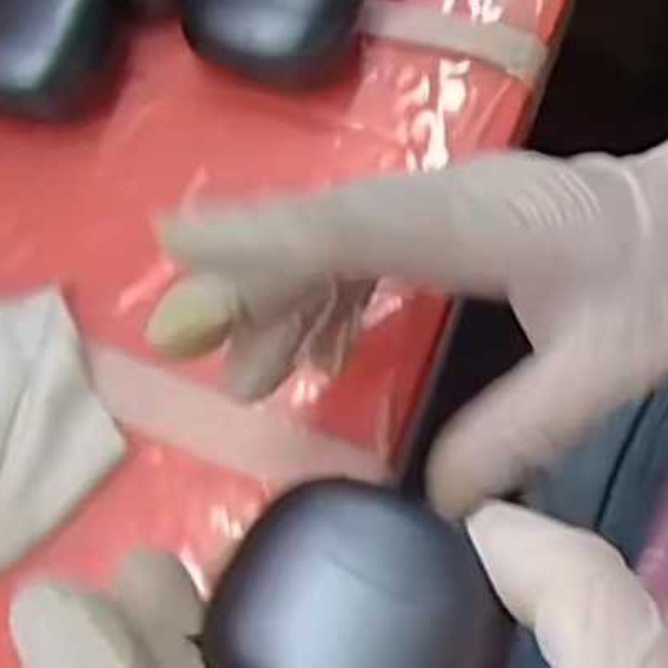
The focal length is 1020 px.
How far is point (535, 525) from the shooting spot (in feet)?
0.617

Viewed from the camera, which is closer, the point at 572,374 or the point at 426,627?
the point at 426,627

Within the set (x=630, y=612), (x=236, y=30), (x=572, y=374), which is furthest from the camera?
(x=236, y=30)

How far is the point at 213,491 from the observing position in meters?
0.297

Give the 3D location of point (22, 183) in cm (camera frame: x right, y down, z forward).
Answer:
(-10.1, -4.9, 34.4)

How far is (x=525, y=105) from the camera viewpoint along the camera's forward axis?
0.349 metres

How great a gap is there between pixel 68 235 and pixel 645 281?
186mm

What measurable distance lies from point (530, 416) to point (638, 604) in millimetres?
75

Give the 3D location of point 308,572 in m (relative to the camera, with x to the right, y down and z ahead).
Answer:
(-0.005, 0.045, 0.191)

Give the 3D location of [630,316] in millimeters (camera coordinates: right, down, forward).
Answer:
(72, -4, 243)

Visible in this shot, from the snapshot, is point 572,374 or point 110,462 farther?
point 110,462

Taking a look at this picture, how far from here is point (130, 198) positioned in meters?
0.341

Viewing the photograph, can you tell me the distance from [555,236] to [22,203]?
18.9cm

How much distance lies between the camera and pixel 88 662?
17.3 centimetres

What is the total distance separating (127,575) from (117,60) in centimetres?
20.4

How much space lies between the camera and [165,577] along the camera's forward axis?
0.207 meters

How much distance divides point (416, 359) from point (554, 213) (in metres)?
0.081

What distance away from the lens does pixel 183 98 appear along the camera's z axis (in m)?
0.354

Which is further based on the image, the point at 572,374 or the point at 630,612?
the point at 572,374

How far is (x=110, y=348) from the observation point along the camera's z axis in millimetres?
317

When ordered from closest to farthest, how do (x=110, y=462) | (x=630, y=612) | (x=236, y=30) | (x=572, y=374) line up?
(x=630, y=612) → (x=572, y=374) → (x=110, y=462) → (x=236, y=30)

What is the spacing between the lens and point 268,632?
0.619ft

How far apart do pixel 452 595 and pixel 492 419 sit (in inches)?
2.67
